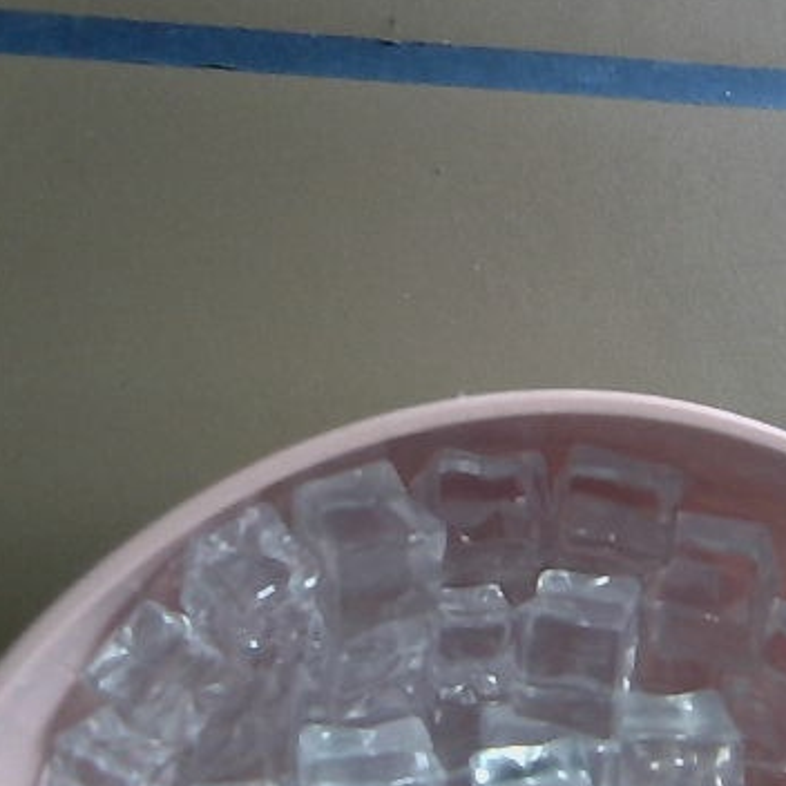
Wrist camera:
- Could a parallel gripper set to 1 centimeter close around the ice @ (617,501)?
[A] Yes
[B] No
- B
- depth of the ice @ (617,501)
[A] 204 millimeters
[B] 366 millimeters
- A
